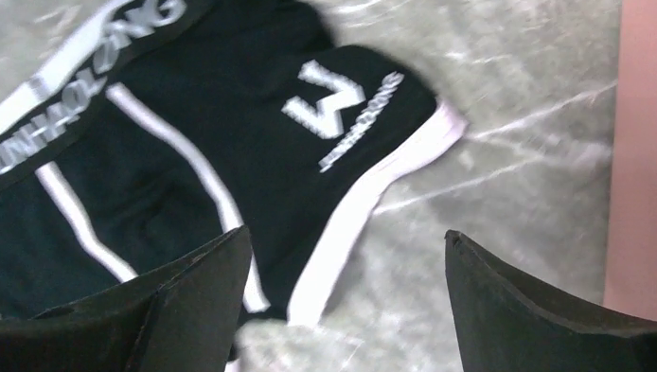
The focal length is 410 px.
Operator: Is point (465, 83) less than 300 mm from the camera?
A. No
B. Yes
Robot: B.
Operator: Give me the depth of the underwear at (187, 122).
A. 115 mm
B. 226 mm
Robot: B.
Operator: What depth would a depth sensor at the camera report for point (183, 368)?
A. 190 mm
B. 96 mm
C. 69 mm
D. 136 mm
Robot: B.
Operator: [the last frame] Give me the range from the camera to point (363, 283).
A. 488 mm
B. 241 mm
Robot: B.
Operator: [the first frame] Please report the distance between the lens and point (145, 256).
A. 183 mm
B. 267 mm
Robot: B.
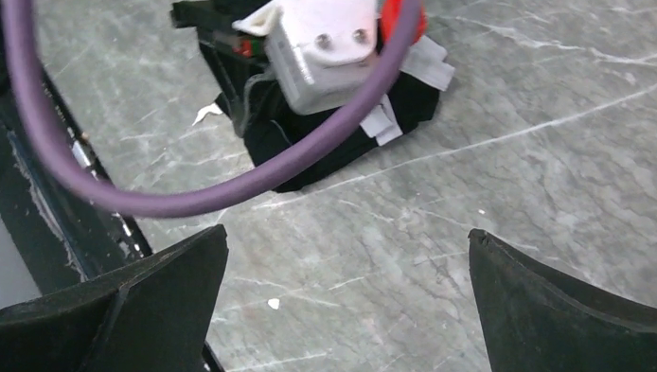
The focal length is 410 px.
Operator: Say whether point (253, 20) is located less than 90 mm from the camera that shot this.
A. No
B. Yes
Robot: A.
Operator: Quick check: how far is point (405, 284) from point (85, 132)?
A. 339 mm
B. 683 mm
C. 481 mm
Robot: A.
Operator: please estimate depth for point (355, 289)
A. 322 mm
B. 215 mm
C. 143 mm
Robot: A.
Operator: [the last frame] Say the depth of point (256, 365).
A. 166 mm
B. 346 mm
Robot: B.
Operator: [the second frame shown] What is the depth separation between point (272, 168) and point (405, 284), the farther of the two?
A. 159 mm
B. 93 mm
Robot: A.
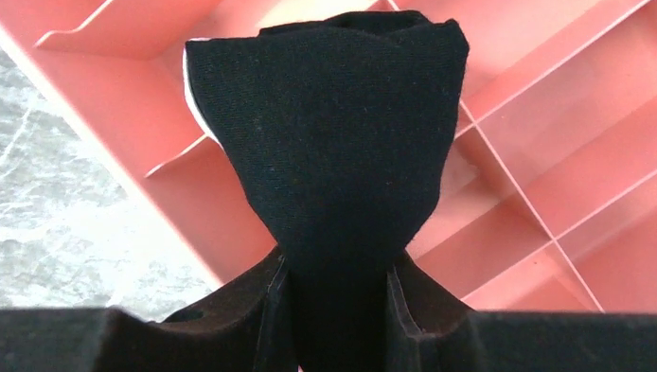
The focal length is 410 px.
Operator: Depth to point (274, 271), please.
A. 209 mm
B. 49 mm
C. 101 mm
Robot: C.
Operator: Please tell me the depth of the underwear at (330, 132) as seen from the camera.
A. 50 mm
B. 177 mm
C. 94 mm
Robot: C.
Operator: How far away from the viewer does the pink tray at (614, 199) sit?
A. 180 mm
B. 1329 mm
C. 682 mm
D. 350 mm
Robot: A.
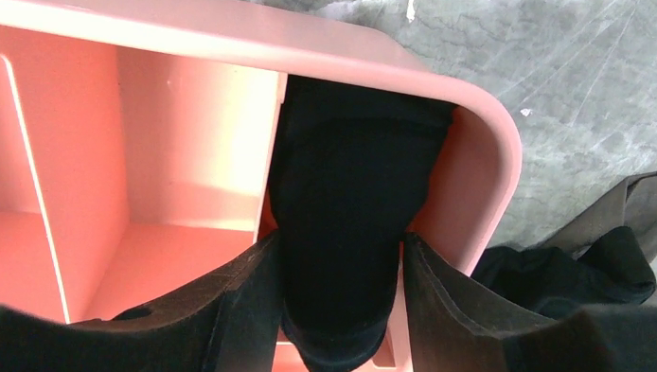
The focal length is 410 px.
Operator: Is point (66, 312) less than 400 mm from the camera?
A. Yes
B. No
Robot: A.
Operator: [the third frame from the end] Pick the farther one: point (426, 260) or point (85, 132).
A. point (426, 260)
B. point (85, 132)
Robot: B.
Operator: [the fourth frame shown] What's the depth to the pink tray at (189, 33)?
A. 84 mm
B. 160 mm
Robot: A.
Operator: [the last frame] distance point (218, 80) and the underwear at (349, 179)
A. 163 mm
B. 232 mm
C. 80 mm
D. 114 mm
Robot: C.
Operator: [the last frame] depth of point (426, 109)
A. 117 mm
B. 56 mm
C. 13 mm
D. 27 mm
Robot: A.
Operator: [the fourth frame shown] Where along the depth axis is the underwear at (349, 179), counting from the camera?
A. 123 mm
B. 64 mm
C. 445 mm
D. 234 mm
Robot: A.
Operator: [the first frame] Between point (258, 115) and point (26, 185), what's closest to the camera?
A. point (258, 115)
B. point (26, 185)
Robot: A.
